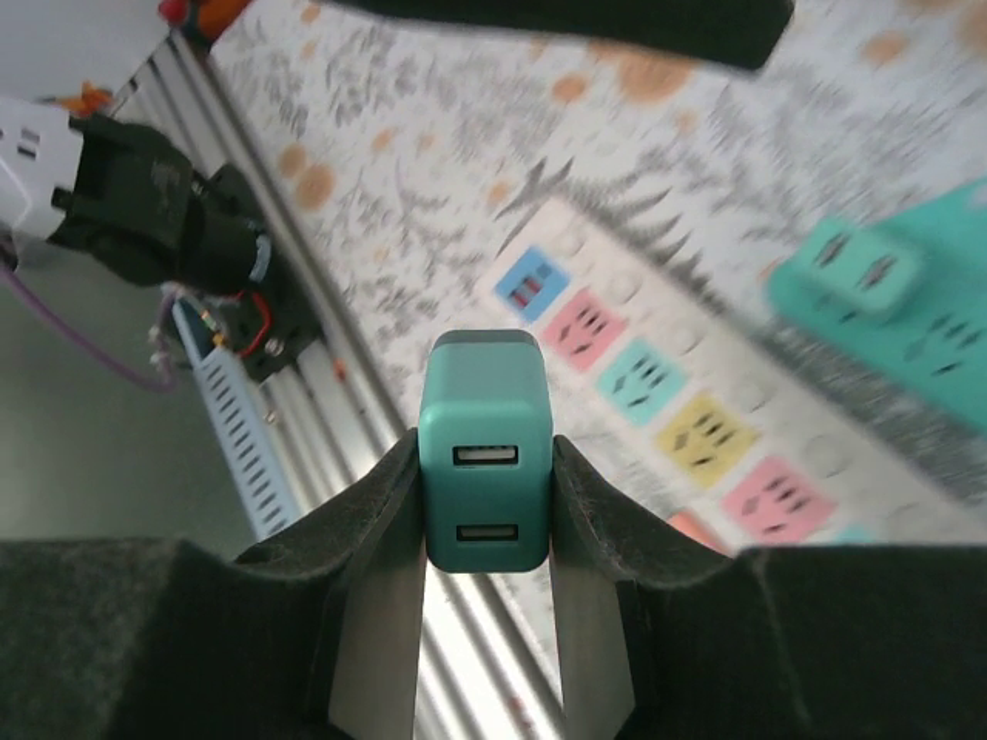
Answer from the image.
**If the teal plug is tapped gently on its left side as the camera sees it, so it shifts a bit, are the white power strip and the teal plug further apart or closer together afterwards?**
closer together

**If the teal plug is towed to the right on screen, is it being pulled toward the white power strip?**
yes

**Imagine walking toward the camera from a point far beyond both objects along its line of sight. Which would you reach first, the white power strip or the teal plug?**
the white power strip

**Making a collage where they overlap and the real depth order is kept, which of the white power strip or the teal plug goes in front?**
the teal plug

